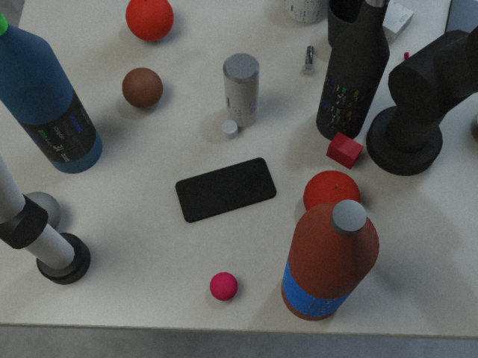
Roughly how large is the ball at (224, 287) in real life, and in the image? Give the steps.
Real size ≈ 3.7 cm
Opposite edges: (224, 272), (224, 300)
Size in the image = 300 - 272 = 28 px
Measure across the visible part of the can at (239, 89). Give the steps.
Real size ≈ 5.0 cm
Opposite edges: (225, 89), (258, 89)
Size in the image = 258 - 225 = 33 px
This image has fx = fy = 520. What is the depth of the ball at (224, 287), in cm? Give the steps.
Distance = focal length · real size / size in the image = 520 · 3.7 / 28 = 68.7 cm
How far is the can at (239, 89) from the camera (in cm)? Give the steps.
Distance = focal length · real size / size in the image = 520 · 5.0 / 33 = 78.8 cm
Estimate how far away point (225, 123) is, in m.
0.836
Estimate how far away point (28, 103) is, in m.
0.641
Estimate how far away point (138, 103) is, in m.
0.834
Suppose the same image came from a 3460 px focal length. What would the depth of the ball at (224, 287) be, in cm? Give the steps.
Distance = focal length · real size / size in the image = 3460 · 3.7 / 28 = 457.2 cm
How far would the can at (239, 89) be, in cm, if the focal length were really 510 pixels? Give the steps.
Distance = focal length · real size / size in the image = 510 · 5.0 / 33 = 77.3 cm
